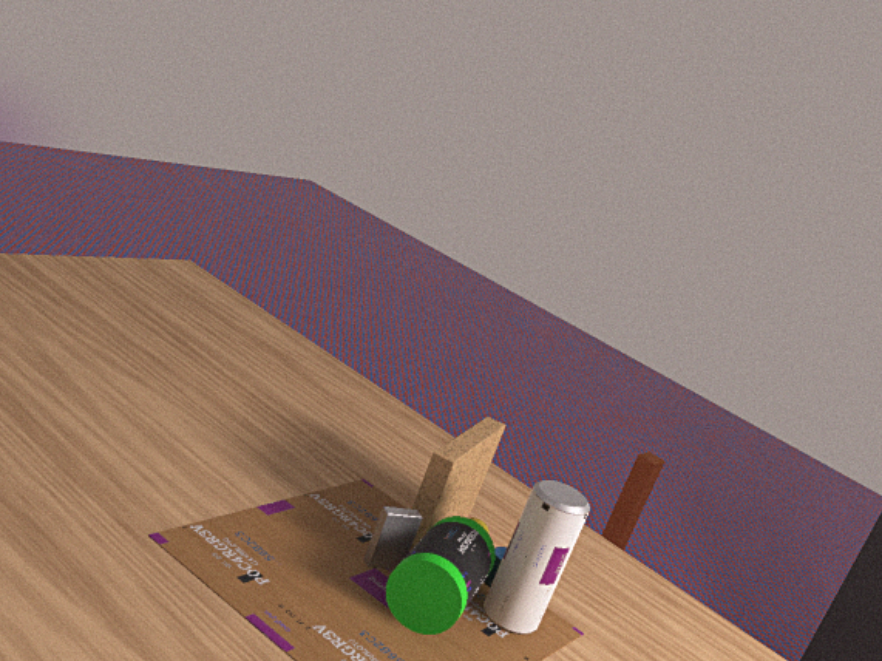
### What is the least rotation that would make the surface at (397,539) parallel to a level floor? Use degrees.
90°.

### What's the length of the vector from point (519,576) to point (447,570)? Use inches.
3 inches.

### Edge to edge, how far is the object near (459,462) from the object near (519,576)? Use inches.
3 inches.

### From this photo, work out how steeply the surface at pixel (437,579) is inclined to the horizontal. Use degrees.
90°.

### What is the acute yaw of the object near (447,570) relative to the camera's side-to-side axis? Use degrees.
71°.

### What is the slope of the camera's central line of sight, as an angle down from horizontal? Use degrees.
16°.

